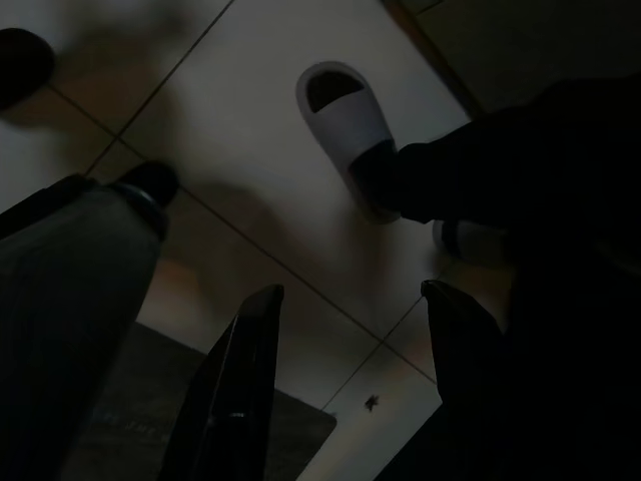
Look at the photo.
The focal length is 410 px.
How far into the scene is the spot at pixel column 367, row 360, counting from the camera? Measure in cm. Digits only.
73.8
How much distance separates the camera from the spot at pixel column 219, row 229? Measure in cm. Digits only.
58.8
Range to the spot at pixel column 97, row 16? Measure in cm. Digits only.
48.5
Work out how far the spot at pixel column 183, row 39 is from the camera's viewpoint. Measure in cm. Digits only.
51.4
Which is closer to where the photo was taken from, the spot at pixel column 316, row 153 or the spot at pixel column 160, row 46?
spot at pixel column 160, row 46
The spot at pixel column 239, row 165 — depth? Measure in cm. Digits only.
57.2
